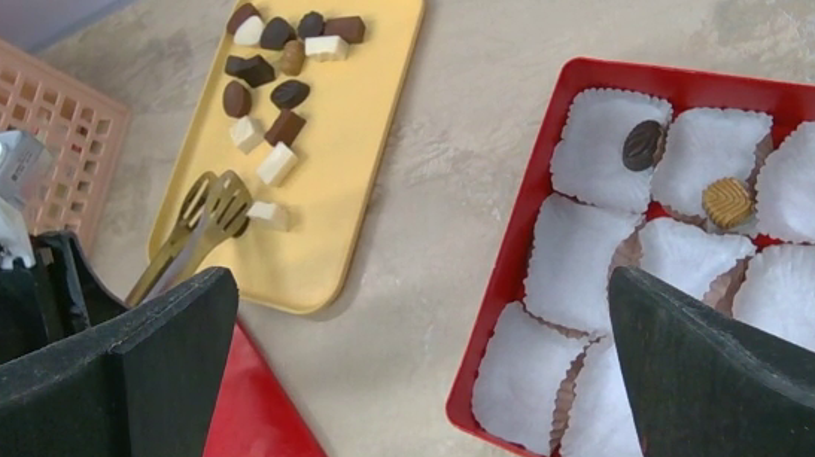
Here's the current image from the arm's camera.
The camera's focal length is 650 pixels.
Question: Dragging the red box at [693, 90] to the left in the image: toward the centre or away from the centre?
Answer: toward the centre

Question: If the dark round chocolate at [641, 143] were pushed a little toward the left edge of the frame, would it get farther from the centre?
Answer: no

